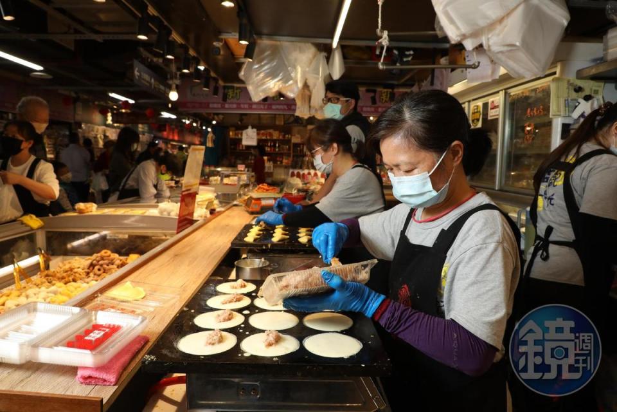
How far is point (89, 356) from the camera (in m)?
1.22
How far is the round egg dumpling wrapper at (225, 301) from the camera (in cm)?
174.7
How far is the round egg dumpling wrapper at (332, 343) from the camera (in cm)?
134.5
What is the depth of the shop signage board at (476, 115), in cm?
600.8
